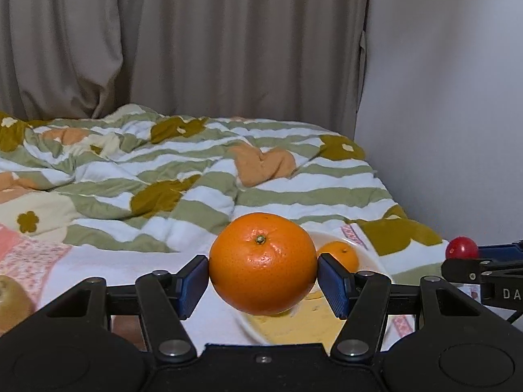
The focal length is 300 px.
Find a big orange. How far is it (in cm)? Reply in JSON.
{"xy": [262, 259], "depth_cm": 13.5}
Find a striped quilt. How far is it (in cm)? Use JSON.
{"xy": [139, 179], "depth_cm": 84.0}
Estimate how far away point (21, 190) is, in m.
0.693
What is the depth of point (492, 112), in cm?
61.8
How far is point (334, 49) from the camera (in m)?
1.299
